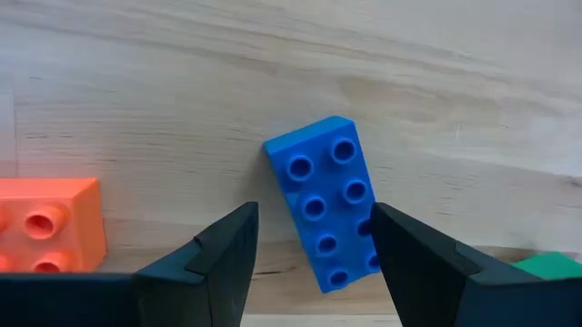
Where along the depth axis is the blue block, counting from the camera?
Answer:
Approximately 11 cm
